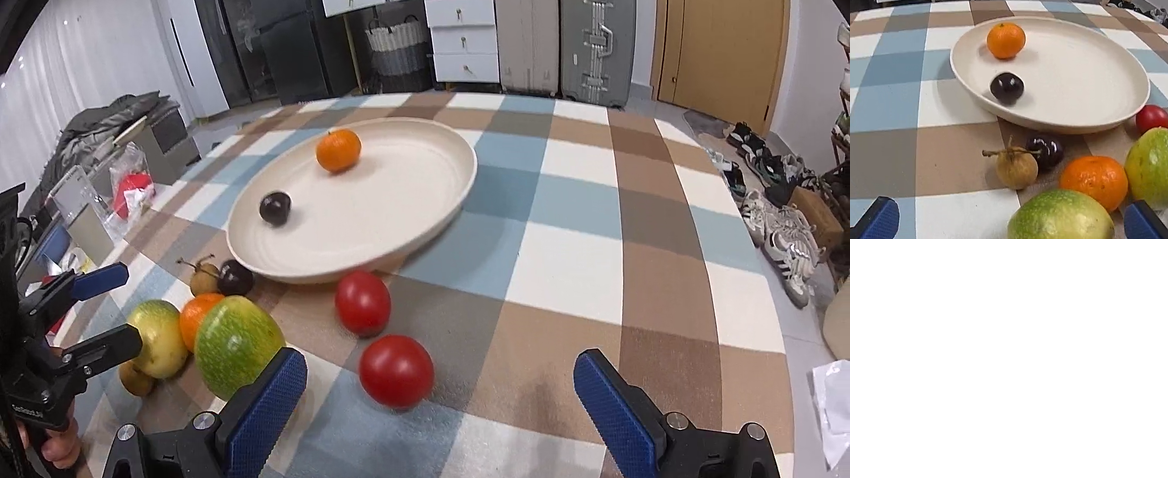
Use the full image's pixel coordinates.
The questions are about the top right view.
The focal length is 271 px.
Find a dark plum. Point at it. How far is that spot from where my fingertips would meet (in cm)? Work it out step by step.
Where the fingertips would meet: pixel (1009, 192), depth ≈ 13.1 cm
Dark plum: pixel (1006, 88), depth ≈ 24.5 cm
Ahead = object depth − fingertip depth = 24.5 − 13.1 = 11.4 cm
Right of the fingertips ≈ -0.3 cm
Down from the fingertips ≈ -6.5 cm
Distance = √(ahead² + right² + down²) = √(11.4² + (-0.3)² + (-6.5)²) = 13.1 cm
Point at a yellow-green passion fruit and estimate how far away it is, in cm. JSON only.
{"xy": [1061, 236], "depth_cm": 12.1}
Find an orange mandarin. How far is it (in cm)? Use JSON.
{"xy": [1005, 40], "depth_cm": 29.7}
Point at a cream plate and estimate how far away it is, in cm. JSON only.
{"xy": [1088, 83], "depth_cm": 30.7}
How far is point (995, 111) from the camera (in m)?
0.231
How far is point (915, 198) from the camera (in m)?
0.185
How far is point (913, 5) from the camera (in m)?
0.448
